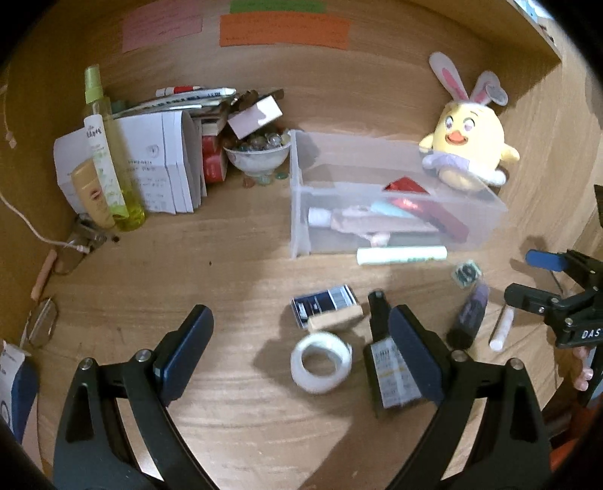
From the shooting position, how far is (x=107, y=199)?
8.19 inches

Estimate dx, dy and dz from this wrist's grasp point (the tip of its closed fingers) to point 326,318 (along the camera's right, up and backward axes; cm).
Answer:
(1.8, -1.7, -2.3)

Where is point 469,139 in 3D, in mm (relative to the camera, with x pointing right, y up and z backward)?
(285, 176, -285)

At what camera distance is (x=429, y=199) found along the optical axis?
18.4 cm

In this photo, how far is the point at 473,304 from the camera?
15.8cm

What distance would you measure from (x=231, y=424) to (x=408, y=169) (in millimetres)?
389

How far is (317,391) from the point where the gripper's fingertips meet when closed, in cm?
5.6

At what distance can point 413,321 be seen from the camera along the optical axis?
8.7 cm

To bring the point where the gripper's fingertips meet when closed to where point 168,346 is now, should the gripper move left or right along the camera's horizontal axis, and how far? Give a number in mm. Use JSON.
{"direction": "left", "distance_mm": 50}

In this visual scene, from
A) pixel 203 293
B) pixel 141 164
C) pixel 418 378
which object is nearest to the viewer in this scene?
pixel 418 378

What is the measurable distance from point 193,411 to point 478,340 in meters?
0.24

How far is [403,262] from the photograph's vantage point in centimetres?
22.6

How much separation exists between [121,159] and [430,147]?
528 mm

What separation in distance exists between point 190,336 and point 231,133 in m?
0.30

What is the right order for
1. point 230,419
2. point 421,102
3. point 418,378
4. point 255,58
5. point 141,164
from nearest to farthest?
point 418,378, point 230,419, point 141,164, point 255,58, point 421,102

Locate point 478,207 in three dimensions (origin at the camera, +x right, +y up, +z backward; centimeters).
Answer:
(18.9, 3.8, -19.1)

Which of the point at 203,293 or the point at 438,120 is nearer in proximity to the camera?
the point at 203,293

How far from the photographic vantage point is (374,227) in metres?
0.21

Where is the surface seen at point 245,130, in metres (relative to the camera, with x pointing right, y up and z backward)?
(-0.078, 0.156, -0.289)

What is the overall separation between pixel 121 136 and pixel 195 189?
0.12 m

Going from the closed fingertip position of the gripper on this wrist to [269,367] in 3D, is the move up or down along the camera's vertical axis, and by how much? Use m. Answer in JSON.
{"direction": "down", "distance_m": 0.053}

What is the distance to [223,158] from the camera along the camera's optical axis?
0.31m

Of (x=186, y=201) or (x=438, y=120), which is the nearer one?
(x=186, y=201)

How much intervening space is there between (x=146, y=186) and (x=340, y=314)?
267mm

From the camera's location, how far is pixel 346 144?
299 millimetres

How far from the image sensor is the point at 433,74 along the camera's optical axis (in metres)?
0.31

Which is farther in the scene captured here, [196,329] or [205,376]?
[205,376]
